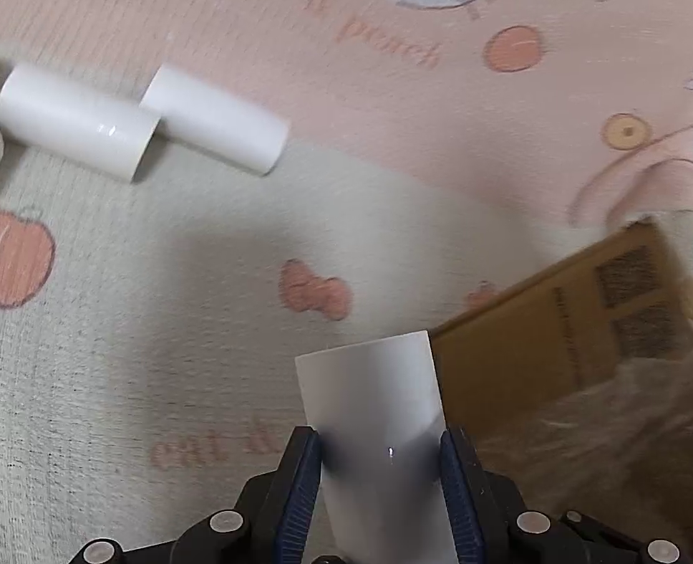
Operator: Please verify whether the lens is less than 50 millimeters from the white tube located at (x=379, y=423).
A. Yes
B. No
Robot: B
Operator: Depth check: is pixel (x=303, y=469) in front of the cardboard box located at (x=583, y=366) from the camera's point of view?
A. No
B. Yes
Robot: B
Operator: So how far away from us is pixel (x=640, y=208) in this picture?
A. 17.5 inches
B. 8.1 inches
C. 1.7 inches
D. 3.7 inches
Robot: A
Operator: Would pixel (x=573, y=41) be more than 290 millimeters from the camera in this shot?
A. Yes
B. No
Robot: A
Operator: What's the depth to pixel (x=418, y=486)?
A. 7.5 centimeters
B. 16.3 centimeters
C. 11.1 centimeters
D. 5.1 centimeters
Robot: C
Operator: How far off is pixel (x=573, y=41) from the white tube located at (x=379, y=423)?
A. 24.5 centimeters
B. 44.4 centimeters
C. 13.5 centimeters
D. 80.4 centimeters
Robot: B
